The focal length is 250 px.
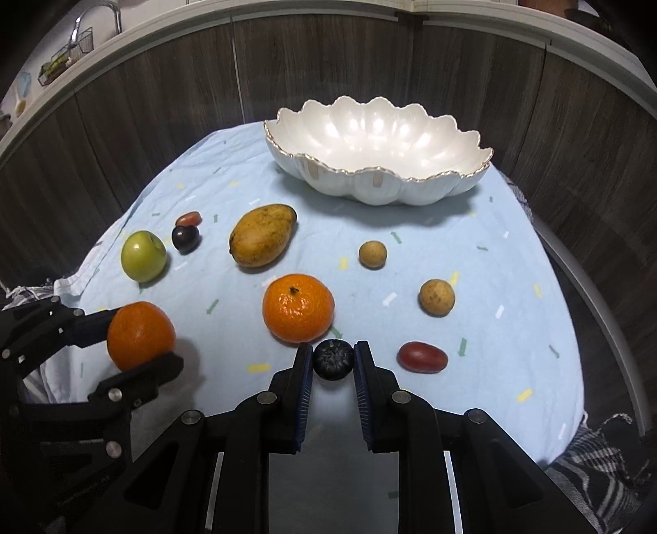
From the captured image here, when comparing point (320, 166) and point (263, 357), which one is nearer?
point (263, 357)

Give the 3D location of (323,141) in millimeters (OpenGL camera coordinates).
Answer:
(-13, 217, -346)

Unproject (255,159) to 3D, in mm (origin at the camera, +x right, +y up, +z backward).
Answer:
(-115, 183, -335)

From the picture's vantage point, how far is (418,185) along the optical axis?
19.5 centimetres

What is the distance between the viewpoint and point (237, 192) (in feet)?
0.931

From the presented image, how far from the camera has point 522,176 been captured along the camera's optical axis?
344 millimetres

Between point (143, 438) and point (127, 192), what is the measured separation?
64.9cm

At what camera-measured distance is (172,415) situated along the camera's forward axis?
0.430 ft

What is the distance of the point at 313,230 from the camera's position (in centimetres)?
24.0

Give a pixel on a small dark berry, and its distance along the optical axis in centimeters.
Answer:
[334,357], 11.6 centimeters

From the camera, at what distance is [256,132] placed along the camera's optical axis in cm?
40.7

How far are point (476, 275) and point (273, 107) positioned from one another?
1.859ft

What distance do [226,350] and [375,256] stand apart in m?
0.135

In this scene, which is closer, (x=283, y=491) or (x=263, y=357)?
(x=283, y=491)

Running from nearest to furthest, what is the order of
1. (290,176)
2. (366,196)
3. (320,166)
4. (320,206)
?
(320,166) → (366,196) → (320,206) → (290,176)

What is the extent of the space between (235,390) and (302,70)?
0.627 meters

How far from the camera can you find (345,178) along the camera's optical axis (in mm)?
203

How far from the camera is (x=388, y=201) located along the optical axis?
0.731ft
